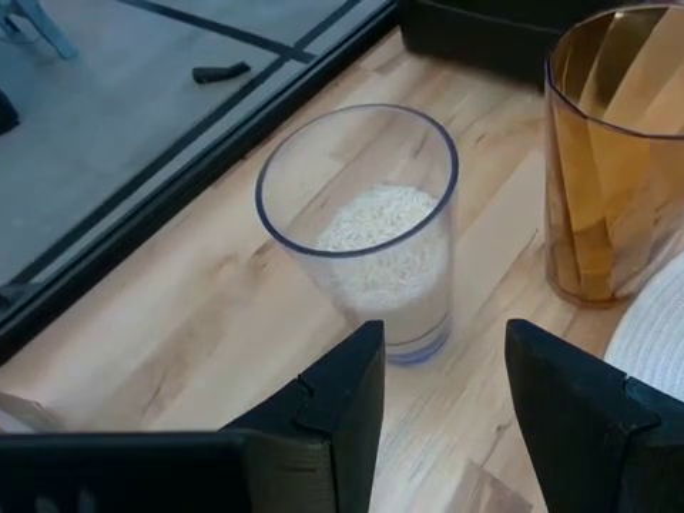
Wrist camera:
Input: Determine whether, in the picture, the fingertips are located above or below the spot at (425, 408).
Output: above
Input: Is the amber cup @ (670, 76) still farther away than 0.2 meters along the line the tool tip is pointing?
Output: nope
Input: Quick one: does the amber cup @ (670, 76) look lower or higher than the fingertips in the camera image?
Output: higher
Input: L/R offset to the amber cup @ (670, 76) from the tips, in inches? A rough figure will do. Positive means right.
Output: 5
